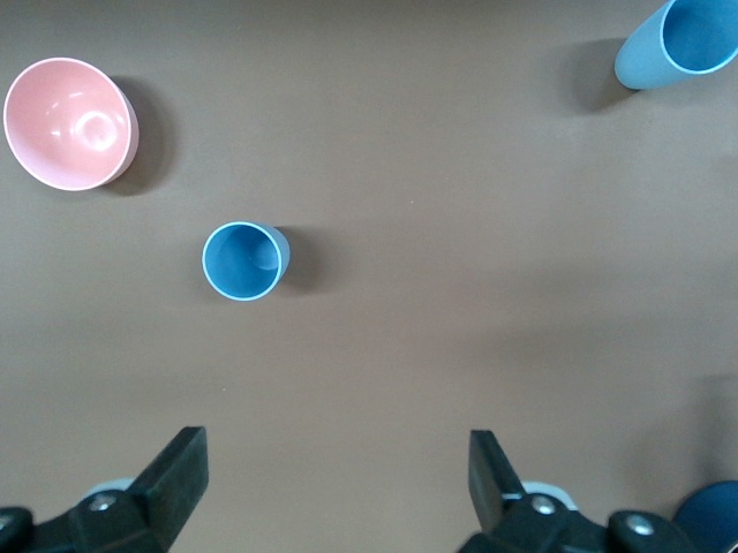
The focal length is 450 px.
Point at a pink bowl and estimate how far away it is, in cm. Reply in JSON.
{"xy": [70, 121], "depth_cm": 50.5}
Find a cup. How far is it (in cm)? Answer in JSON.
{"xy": [245, 254], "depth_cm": 52.9}
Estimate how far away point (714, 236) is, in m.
0.533
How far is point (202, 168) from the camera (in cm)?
52.7
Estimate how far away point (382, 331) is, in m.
0.559
